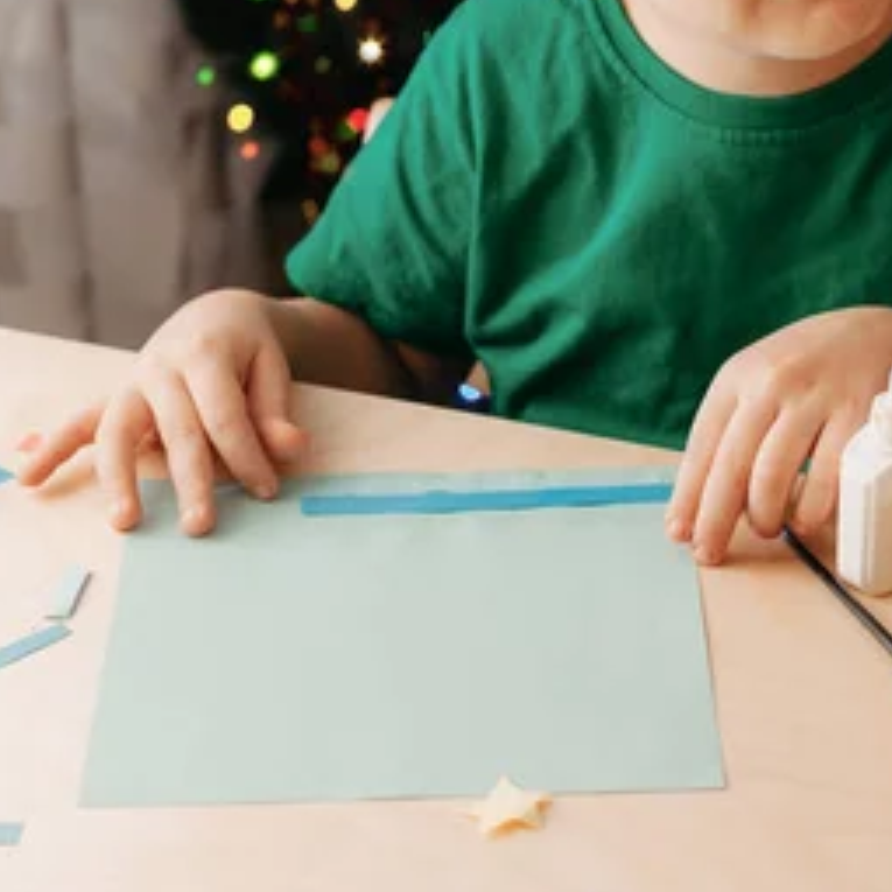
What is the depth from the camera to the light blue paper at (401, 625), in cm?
87.5
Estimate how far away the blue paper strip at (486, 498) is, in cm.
99.2
